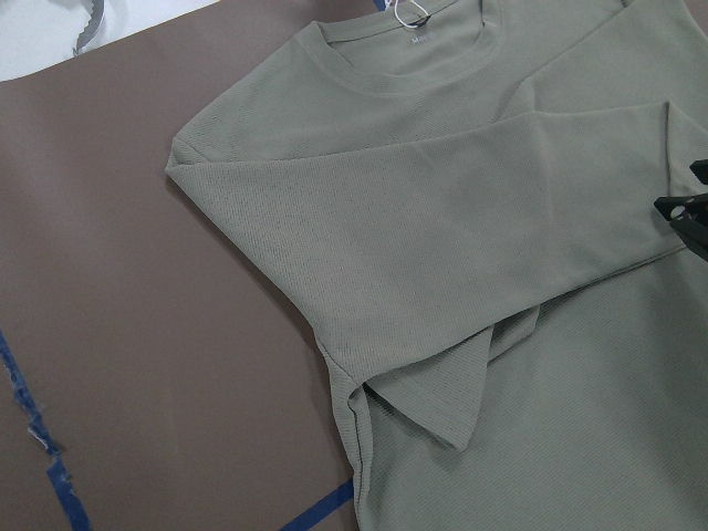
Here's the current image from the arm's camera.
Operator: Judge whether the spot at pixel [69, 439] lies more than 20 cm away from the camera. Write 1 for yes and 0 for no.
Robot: 1
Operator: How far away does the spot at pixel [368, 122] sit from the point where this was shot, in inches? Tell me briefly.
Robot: From the viewpoint of this photo, the spot at pixel [368, 122] is 16.9 in away.
